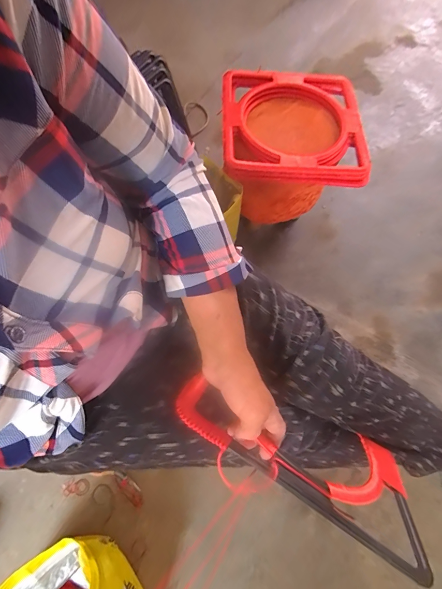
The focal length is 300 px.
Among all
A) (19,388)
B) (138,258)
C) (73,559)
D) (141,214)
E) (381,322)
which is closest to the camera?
(19,388)

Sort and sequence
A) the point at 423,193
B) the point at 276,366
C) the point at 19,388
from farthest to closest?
the point at 423,193 → the point at 276,366 → the point at 19,388

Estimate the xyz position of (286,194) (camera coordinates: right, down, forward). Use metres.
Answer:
(0.160, -0.244, 0.742)

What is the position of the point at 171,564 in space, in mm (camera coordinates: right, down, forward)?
(-98, 527, 592)

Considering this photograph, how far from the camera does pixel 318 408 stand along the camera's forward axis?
1.493ft

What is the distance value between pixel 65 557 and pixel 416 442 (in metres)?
0.581

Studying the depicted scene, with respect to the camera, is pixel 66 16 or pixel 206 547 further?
pixel 206 547

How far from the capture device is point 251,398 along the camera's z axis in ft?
1.024

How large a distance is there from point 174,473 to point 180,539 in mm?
117

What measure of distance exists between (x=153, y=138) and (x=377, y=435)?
0.524m

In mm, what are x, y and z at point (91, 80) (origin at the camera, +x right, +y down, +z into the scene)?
(-90, -150, 212)

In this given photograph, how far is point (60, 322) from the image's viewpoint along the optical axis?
0.254 meters

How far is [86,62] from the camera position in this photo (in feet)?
0.670

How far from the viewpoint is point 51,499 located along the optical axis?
2.035ft

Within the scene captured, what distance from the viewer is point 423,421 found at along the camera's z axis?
498mm

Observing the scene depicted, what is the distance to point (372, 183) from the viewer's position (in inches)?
40.80

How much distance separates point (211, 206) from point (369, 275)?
0.708 meters

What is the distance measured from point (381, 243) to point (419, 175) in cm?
32.3

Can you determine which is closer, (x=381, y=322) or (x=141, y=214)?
(x=141, y=214)

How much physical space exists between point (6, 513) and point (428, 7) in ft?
9.923

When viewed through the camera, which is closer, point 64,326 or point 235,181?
point 64,326

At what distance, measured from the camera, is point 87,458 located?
347 millimetres

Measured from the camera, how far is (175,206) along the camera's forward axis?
0.325 meters
